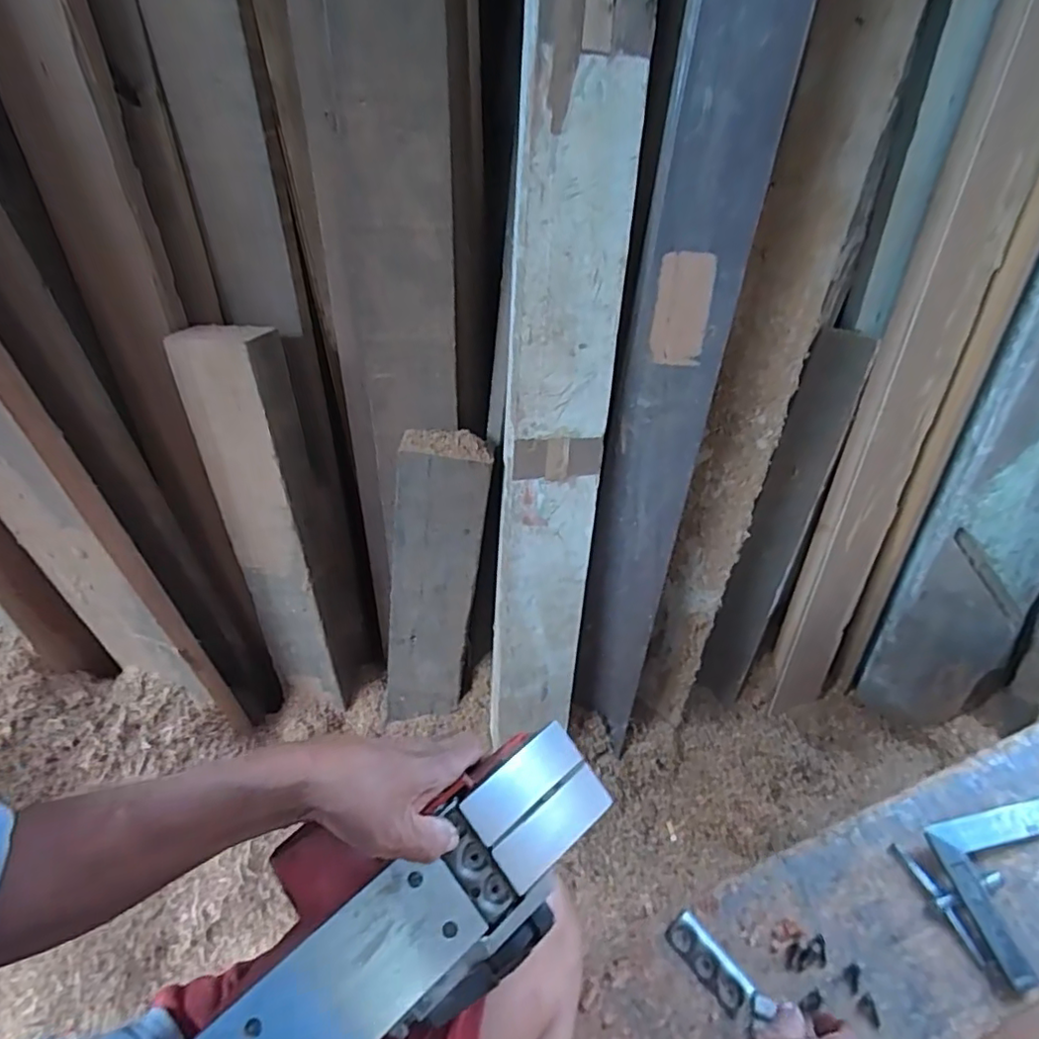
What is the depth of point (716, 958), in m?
0.53
